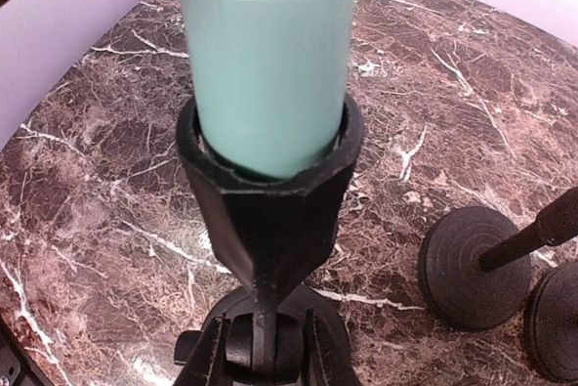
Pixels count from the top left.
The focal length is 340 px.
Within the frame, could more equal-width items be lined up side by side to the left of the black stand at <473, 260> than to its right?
yes

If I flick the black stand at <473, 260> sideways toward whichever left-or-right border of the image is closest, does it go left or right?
right

